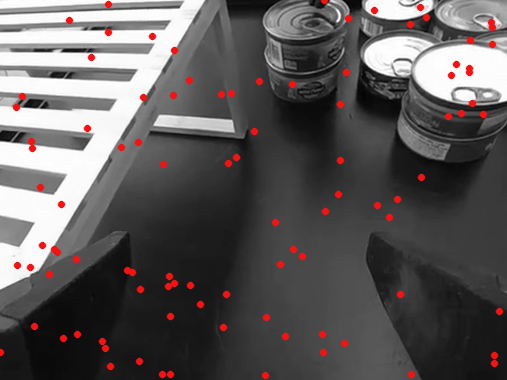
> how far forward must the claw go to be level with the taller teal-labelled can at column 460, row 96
About 19.5 centimeters
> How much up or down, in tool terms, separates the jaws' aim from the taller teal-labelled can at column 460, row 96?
Up by 2.4 centimeters
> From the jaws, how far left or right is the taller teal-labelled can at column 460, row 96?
Right by 18.2 centimeters
